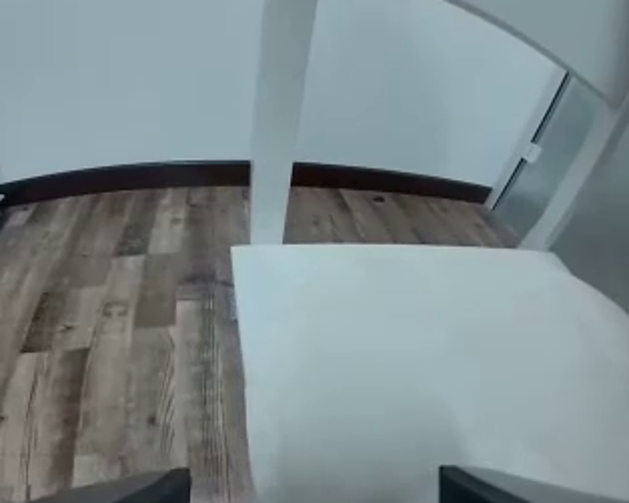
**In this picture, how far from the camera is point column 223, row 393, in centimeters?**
Around 58 cm.

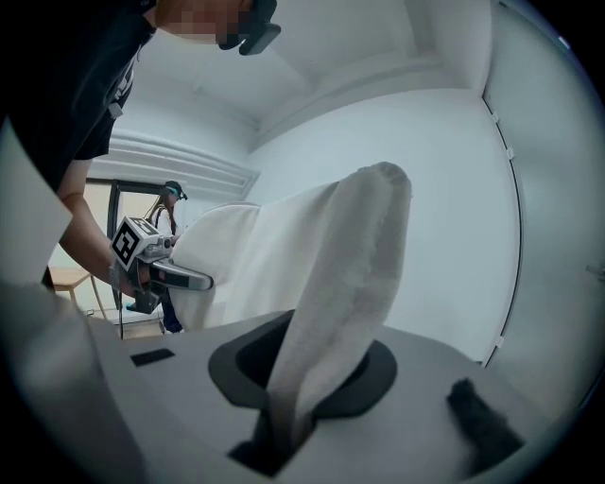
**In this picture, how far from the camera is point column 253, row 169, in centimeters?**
Around 207 cm.

